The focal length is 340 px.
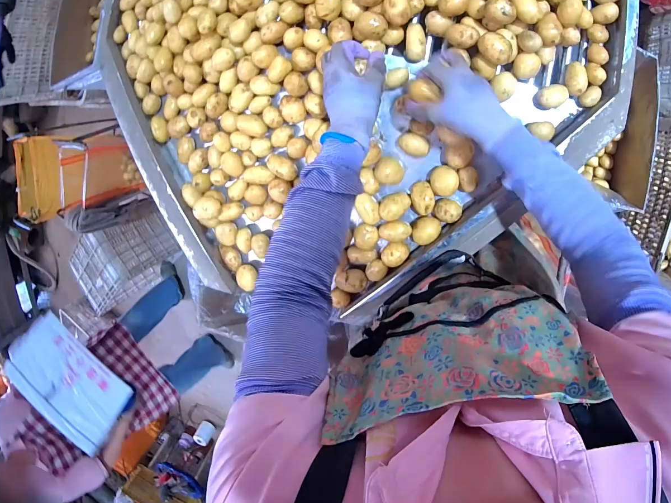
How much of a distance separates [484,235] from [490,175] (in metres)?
0.099

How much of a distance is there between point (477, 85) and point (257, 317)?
1.211ft

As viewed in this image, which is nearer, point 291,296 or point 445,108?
point 291,296

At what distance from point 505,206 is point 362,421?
376 millimetres

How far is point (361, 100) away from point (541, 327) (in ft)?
1.004

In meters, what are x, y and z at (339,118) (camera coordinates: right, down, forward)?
(0.003, -0.154, 0.379)

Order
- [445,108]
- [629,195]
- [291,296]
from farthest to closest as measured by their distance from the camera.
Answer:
[629,195], [445,108], [291,296]

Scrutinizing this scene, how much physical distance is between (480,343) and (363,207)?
0.330 metres

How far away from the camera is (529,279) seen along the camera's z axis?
43.8 cm

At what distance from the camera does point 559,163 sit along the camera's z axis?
1.047 feet

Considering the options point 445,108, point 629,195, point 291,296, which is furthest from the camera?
point 629,195

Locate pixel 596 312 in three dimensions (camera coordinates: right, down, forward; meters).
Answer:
(0.252, 0.062, 0.260)

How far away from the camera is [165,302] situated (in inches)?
69.31

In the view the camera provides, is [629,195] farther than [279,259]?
Yes

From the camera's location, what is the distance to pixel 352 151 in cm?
37.9

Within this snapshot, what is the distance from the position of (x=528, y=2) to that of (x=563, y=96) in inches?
6.00

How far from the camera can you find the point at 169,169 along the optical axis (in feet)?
2.006

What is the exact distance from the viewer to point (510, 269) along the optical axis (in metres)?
0.455

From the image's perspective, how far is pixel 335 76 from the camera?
0.368m

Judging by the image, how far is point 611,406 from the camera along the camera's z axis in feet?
0.502

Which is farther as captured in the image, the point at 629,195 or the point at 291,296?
the point at 629,195

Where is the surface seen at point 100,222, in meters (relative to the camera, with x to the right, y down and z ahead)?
(-0.826, -0.094, 0.992)

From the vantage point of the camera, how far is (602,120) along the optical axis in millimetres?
362
